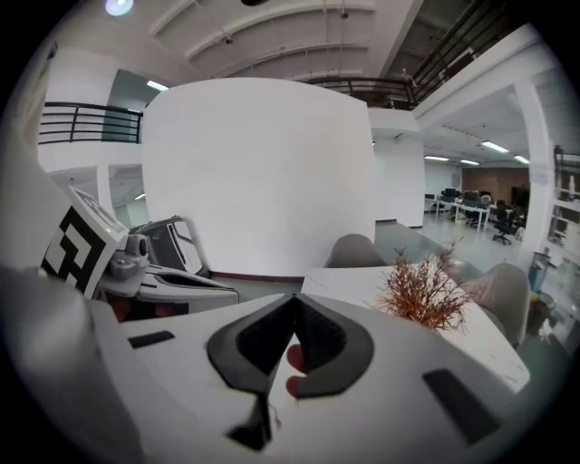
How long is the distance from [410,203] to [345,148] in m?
3.531

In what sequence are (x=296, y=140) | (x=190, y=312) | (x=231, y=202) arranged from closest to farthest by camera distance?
(x=190, y=312) < (x=296, y=140) < (x=231, y=202)

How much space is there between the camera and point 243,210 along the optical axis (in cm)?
159.9

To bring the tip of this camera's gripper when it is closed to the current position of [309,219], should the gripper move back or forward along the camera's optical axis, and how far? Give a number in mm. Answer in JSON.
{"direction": "forward", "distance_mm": 1387}

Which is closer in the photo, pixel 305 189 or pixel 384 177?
pixel 305 189

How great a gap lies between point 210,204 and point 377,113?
11.553ft

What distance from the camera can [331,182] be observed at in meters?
1.334

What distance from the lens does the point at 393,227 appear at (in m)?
3.311

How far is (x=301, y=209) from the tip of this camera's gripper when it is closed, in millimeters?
1401

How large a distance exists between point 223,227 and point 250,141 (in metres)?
1.114

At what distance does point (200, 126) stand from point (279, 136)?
1130mm

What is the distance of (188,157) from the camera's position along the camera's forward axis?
1.500 metres

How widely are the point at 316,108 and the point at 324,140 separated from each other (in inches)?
14.13

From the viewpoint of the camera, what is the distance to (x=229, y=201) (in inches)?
62.72

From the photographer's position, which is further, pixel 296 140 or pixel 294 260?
pixel 294 260

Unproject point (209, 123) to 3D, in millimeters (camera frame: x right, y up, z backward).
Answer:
(-1031, 1350, -1312)

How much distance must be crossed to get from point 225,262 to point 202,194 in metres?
1.026

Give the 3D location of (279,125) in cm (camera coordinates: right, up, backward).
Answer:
(-12.7, 110.2, -122.6)

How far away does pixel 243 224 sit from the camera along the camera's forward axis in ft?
5.425

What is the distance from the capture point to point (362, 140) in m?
1.149

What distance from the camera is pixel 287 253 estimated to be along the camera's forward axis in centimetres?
166.4

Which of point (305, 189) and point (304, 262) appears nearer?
point (305, 189)

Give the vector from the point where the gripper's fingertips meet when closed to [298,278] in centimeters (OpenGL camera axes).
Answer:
(9.8, -57.8, -163.3)

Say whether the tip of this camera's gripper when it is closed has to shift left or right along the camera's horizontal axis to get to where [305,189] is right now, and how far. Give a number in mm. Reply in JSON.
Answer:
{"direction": "right", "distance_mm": 156}

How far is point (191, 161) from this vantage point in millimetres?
1515

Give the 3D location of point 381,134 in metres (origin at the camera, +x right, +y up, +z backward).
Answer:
(2.272, 2.424, -2.660)

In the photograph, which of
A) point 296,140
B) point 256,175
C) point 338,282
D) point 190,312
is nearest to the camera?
point 190,312
